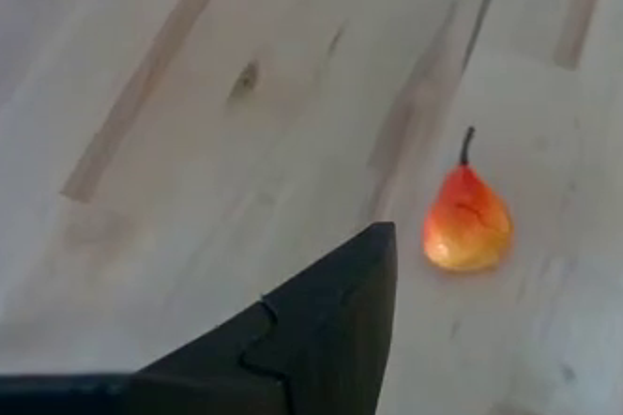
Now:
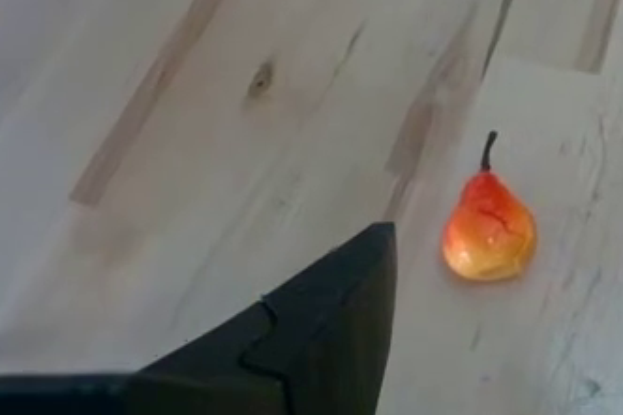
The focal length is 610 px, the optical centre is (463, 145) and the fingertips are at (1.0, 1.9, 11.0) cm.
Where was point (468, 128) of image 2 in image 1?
[447, 124]
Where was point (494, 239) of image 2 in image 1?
[471, 231]
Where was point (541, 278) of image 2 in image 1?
[517, 269]
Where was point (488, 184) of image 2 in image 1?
[466, 179]
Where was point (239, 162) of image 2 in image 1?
[225, 159]
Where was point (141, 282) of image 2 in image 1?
[132, 277]
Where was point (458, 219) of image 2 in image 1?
[436, 213]
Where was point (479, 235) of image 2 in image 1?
[456, 228]
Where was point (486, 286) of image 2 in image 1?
[464, 276]
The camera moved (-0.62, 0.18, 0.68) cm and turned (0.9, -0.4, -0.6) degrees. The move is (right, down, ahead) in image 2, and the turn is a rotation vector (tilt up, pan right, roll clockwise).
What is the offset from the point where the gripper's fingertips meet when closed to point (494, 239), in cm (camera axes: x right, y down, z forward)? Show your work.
Match in image 1: (471, 231)
Lens distortion: small
Without the rotation = (471, 231) rotated by (-0.9, 0.4, 0.6) degrees = (474, 241)
Parallax in x = 474 - 494 = -20 px
Pixels from centre = 474 - 463 = 11 px
Depth = (focal length × move right - pixels from centre × move ahead) / parallax = (610 × (-0.62) - 11 × 0.68) / (-20) = (-378.2 - 7.48) / (-20) = -385.68 / (-20) = 19.3 cm
Right of the camera = (x - centre x) × depth / focal length = (494 - 463) × 19.3 / 610 = 1.0 cm
Down from the camera = (y - centre y) × depth / focal length = (239 - 145) × 19.3 / 610 = 3.0 cm
Offset = (right, down, depth) - fingertips = (1.0, 3.0, 19.3) - (1.0, 1.9, 11.0) = (0.0, 1.1, 8.3) cm
Between the fingers? no
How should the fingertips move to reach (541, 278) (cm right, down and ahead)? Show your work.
Match in image 1: (517, 269)
Lens distortion: small
Without the rotation = (517, 269) rotated by (-0.9, 0.4, 0.6) degrees = (520, 280)
Parallax in x = 520 - 541 = -21 px
Pixels from centre = 520 - 463 = 57 px
Depth = (focal length × move right - pixels from centre × move ahead) / parallax = (610 × (-0.62) - 57 × 0.68) / (-21) = (-378.2 - 38.76) / (-21) = -416.96 / (-21) = 19.9 cm
Right of the camera = (x - centre x) × depth / focal length = (541 - 463) × 19.9 / 610 = 2.5 cm
Down from the camera = (y - centre y) × depth / focal length = (278 - 145) × 19.9 / 610 = 4.3 cm
Offset = (right, down, depth) - fingertips = (2.5, 4.3, 19.9) - (1.0, 1.9, 11.0) = (1.5, 2.4, 8.9) cm
Between the fingers? no
